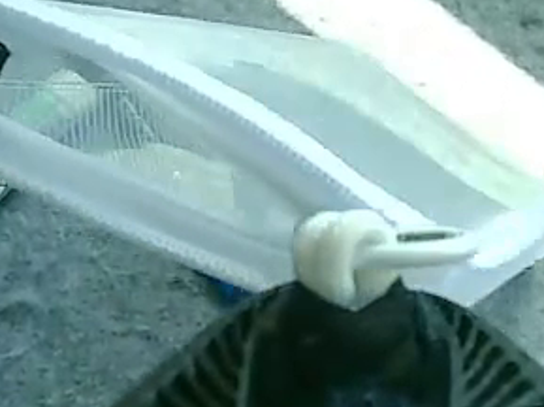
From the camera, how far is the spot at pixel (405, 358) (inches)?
around 5 inches
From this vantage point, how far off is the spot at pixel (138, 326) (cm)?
around 31 centimeters
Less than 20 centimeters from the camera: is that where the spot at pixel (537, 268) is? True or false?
false
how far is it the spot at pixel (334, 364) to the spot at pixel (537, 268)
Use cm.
around 25 centimeters
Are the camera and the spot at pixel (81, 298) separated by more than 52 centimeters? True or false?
false
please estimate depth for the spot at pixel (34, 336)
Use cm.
around 30 centimeters
